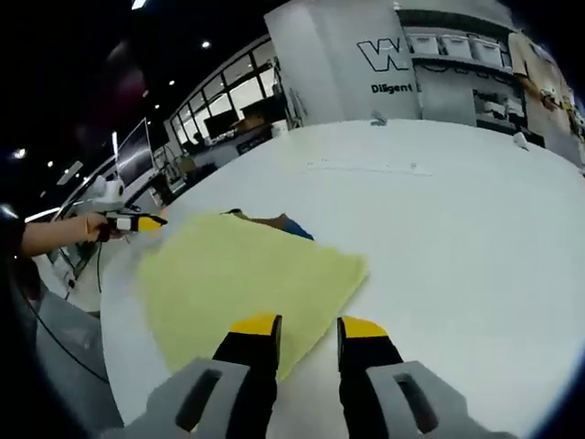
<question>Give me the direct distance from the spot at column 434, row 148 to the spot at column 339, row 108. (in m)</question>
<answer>2.190 m</answer>
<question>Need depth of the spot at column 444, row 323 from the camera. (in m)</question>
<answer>0.110 m</answer>
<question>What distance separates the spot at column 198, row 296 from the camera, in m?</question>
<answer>0.201 m</answer>
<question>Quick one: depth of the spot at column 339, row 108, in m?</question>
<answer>2.105 m</answer>
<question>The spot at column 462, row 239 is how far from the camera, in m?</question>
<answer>0.163 m</answer>
